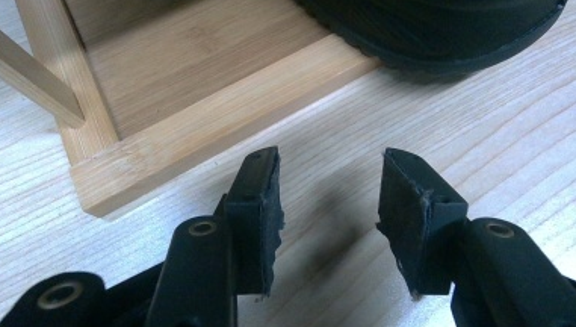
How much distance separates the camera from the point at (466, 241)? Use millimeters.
69 mm.
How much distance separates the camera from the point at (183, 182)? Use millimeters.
133 mm.
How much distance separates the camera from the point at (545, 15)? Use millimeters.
106 mm.
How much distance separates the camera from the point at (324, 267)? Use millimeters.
116 mm.
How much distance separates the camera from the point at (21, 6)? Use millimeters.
167 mm.
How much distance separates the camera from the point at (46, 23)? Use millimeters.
160 mm.
